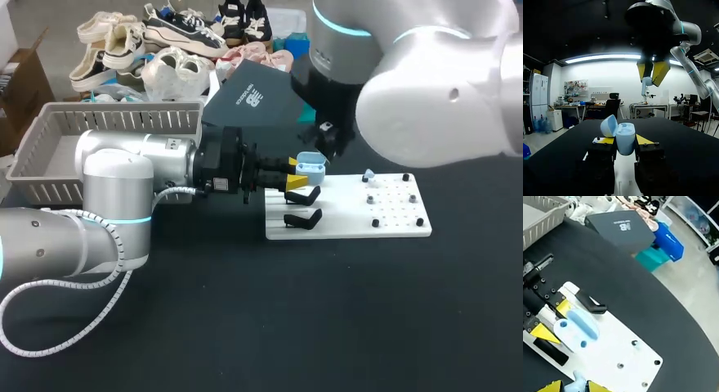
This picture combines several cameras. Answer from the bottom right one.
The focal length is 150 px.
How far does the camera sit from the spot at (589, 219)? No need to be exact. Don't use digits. Sixty-one centimetres.
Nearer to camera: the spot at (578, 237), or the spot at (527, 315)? The spot at (527, 315).
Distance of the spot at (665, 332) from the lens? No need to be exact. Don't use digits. Thirty-nine centimetres.
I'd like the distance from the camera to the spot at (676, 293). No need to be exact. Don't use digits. One hundred sixty-four centimetres.
